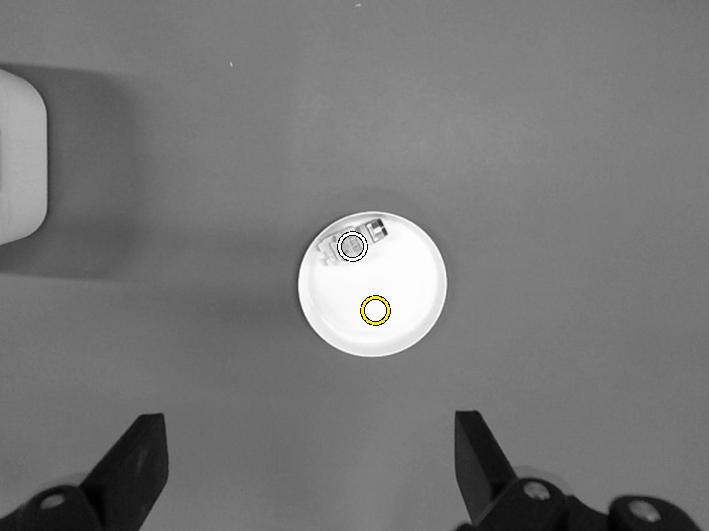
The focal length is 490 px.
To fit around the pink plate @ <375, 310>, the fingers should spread 186 mm.
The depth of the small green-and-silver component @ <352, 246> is 590 mm.
